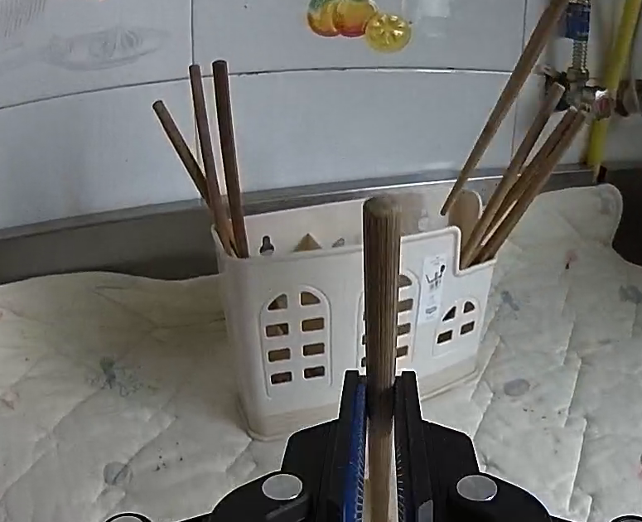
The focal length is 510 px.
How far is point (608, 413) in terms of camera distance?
13.55 inches

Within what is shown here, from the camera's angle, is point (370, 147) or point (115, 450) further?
point (370, 147)

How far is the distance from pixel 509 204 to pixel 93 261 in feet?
1.131

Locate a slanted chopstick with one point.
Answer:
(544, 29)

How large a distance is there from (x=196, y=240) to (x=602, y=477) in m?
0.380

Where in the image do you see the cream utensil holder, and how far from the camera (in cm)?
(296, 335), 31.6 cm

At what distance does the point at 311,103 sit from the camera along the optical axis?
448mm

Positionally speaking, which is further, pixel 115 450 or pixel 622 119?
pixel 622 119

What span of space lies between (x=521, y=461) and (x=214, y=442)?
0.215 m

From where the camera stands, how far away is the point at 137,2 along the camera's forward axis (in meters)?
0.364

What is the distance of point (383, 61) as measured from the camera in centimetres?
44.8

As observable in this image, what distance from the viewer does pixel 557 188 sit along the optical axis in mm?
540

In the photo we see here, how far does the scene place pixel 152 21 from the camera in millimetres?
375

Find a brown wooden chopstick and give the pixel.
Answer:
(383, 286)

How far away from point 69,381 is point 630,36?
0.675 meters

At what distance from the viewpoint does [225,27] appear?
396 mm

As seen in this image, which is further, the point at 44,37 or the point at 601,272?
the point at 601,272

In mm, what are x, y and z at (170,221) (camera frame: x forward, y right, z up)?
(435, -133, 34)

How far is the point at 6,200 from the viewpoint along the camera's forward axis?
15.72 inches

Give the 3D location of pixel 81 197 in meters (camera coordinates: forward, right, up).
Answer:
(0.422, -0.217, 0.056)
